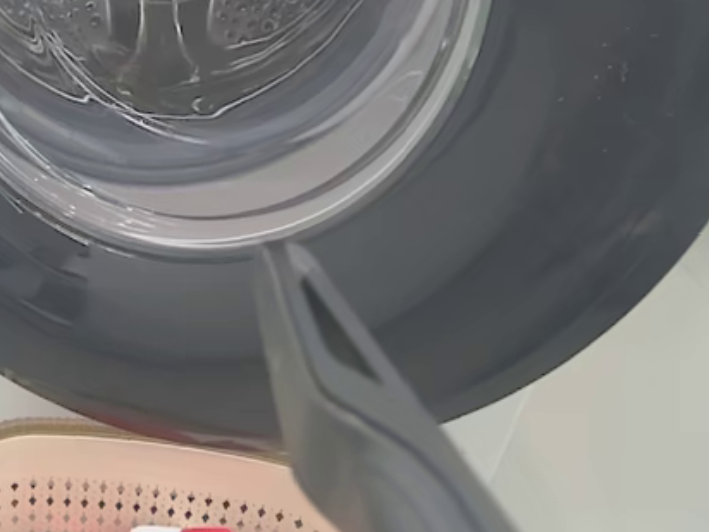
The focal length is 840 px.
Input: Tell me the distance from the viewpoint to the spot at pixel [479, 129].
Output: 33.3 centimeters, roughly.
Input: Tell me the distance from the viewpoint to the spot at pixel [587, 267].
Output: 32.9 centimeters, roughly.
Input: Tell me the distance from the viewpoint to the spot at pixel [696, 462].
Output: 81.0 centimeters, roughly.
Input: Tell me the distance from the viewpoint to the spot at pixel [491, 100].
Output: 32.7 centimeters, roughly.
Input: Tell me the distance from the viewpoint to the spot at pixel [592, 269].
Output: 32.8 centimeters, roughly.
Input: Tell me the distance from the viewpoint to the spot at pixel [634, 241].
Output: 31.9 centimeters, roughly.
